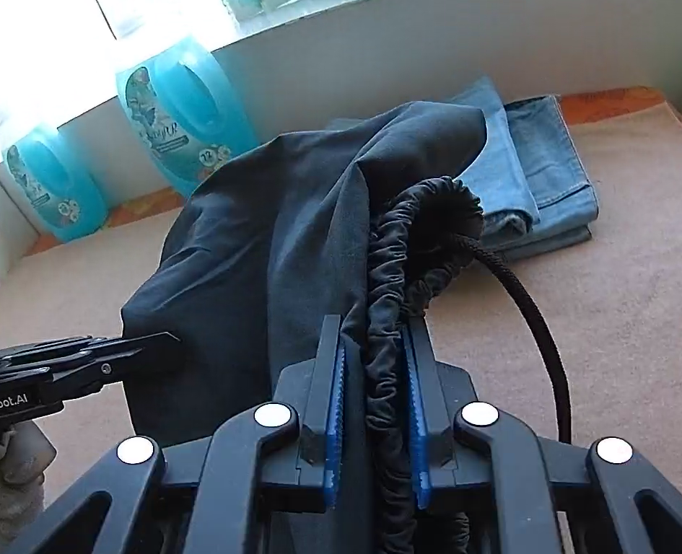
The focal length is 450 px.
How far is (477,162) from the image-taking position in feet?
1.149

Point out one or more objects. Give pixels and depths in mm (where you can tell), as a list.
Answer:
- pants [293, 259]
- counter [654, 309]: 260 mm

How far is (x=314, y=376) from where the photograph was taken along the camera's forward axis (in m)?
0.096

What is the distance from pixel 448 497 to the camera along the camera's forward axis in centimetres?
6.8

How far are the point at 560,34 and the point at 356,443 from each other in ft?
1.653

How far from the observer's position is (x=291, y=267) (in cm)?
15.1

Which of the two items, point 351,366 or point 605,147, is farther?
point 605,147

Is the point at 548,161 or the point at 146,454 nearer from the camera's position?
the point at 146,454

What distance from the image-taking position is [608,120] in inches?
16.27

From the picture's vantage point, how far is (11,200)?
772 mm

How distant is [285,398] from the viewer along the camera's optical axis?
9.6cm

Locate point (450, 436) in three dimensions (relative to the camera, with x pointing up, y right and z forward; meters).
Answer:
(-0.030, 0.020, 0.077)

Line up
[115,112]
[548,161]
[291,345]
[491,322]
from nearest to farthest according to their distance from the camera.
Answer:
[291,345] < [491,322] < [548,161] < [115,112]

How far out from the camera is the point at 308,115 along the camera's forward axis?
550 mm

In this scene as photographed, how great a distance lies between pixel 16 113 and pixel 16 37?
416 mm

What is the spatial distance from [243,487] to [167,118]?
1.758 ft

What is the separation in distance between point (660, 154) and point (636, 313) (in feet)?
0.654

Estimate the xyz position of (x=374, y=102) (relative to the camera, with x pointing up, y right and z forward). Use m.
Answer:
(0.214, 0.041, 0.521)
